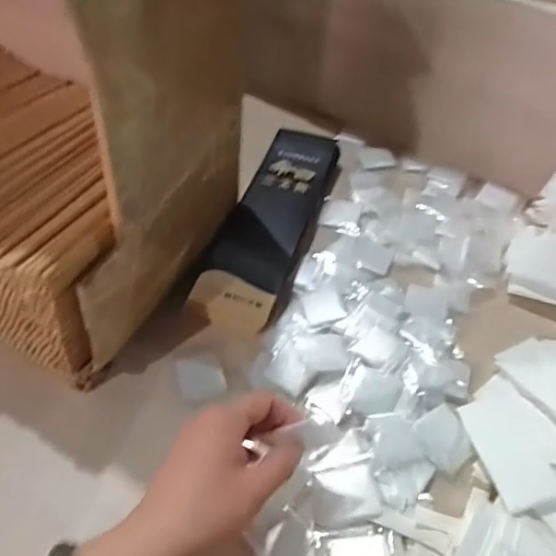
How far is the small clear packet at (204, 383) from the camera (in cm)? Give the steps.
Endpoints: (177, 380), (226, 380)
Actual size ≈ 4.3 cm
Size in the image = 226 - 177 = 49 px
Focal length ≈ 540 px
Distance = focal length × actual size / size in the image = 540 × 4.3 / 49 = 47.4 cm
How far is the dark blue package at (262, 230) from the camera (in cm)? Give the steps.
Endpoints: (315, 134), (219, 324)
Actual size ≈ 23.0 cm
Size in the image = √((315 - 219)² + (324 - 134)²) = 213 px
Distance = focal length × actual size / size in the image = 540 × 23.0 / 213 = 58.3 cm
